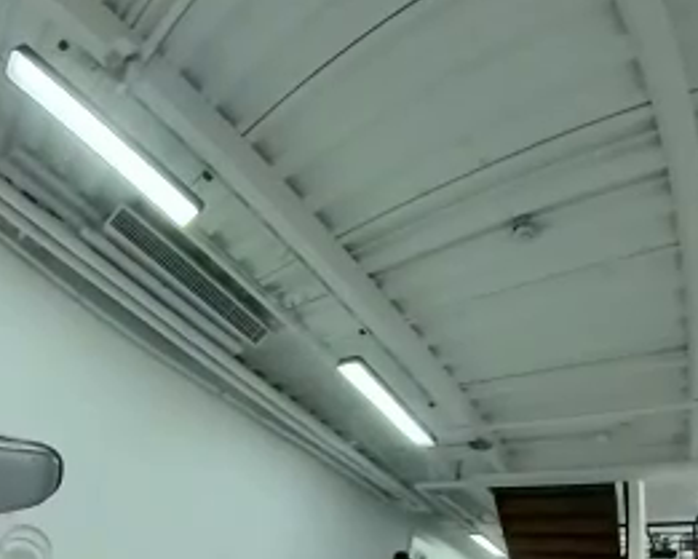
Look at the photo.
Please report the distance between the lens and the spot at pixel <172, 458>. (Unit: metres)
2.656 metres.
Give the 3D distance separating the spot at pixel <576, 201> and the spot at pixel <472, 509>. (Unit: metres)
It's about 3.988 metres.
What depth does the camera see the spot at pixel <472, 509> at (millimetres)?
4227 millimetres from the camera.
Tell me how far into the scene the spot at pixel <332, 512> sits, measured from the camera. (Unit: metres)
3.631 metres, roughly.
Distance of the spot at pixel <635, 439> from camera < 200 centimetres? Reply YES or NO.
NO
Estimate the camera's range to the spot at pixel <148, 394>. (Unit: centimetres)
About 272.8 centimetres.
